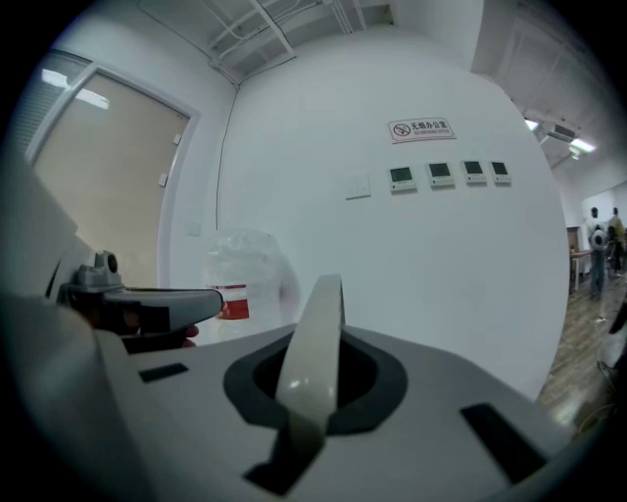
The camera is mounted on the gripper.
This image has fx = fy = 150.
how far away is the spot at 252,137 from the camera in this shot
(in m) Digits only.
0.741

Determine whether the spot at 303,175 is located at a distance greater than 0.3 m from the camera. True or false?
True

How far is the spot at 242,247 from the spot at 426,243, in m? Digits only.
0.536

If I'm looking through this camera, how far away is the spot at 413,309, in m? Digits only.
0.387

